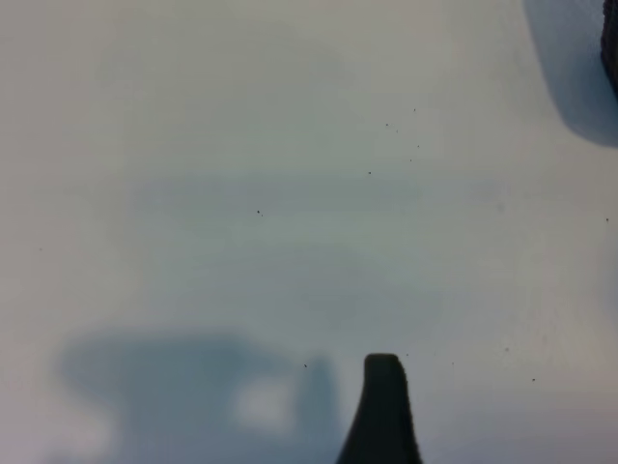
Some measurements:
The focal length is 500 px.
what is distance of the surface at (551, 315) to the camera
[cm] Digits only.
32.5

Guess how far the surface at (394, 353) is from the lens. [cm] Digits only.
31.1

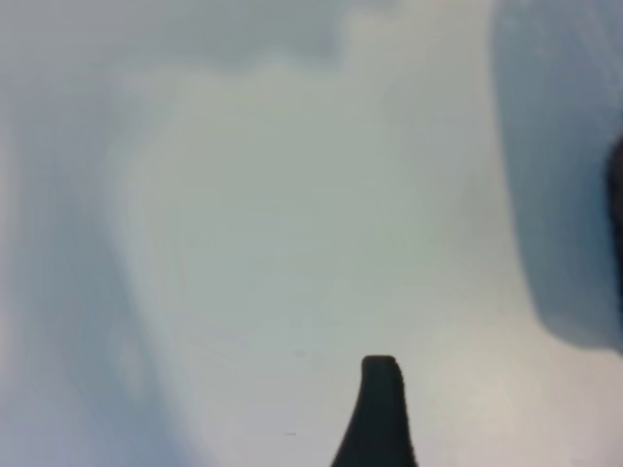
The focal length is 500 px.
what is distance of the surface at (57, 60) to the camera
[cm] Digits only.
27.3

Guess how far the surface at (68, 273) is from the lens. [cm] Digits only.
29.9

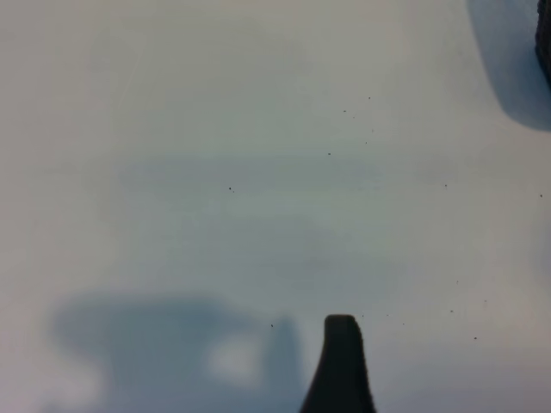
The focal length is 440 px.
what is distance of the surface at (504, 332) to the camera
[cm] Digits only.
30.7

Guess how far the surface at (474, 291) is from the lens. [cm] Digits only.
32.1

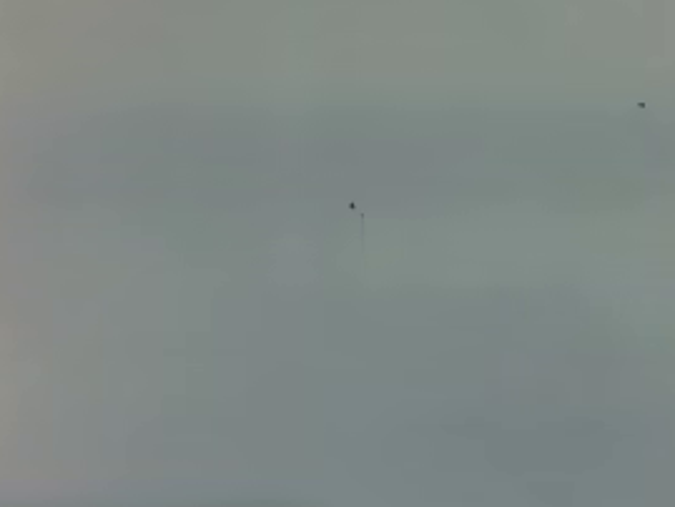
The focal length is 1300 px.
what is distance of the surface at (111, 392) to the camera
[cm] Digits only.
34.1

Guess how far the surface at (99, 485) is from the lens. [cm] Digits only.
32.9

